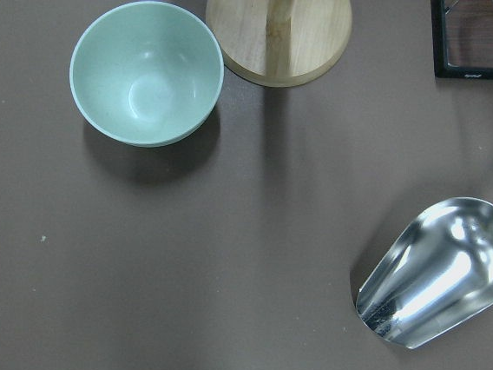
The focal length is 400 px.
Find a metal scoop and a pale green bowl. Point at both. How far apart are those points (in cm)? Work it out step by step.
Metal scoop: at (437, 275), depth ≈ 35.8 cm
Pale green bowl: at (147, 69), depth ≈ 39.7 cm
Difference in the image plane ≈ 33.2 cm
Depth difference = 39.7 - 35.8 = 3.9 cm
Total distance = √(difference in the image plane² + depth difference²) = √(33.2² + 3.9²) = 33.4 cm
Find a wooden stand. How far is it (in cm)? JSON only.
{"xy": [278, 42], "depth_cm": 40.4}
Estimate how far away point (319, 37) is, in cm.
40.5
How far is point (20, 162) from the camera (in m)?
0.394
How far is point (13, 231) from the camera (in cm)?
38.4
